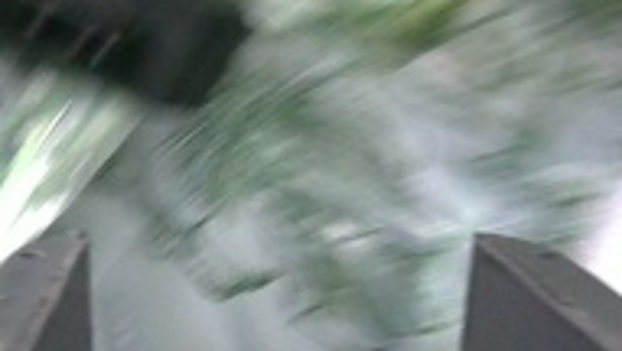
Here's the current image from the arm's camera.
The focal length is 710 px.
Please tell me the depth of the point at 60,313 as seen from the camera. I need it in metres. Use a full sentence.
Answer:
The point at 60,313 appears at a camera distance of 0.109 metres.
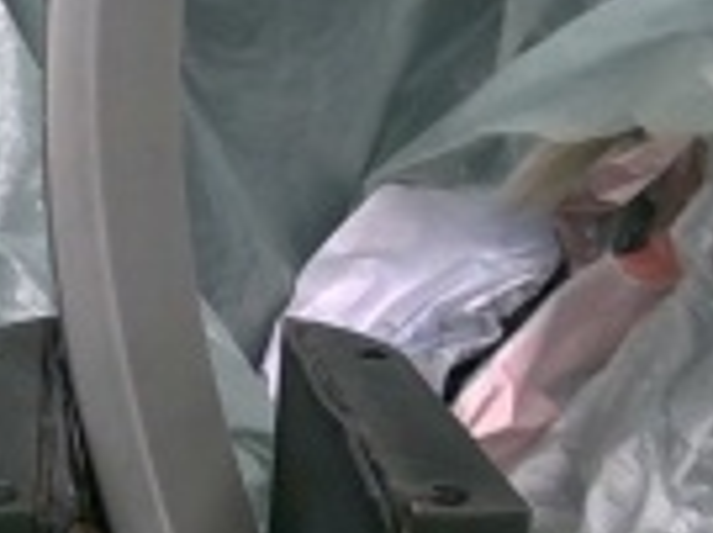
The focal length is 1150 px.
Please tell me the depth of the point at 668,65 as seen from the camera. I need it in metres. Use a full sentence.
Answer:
The point at 668,65 appears at a camera distance of 0.255 metres.
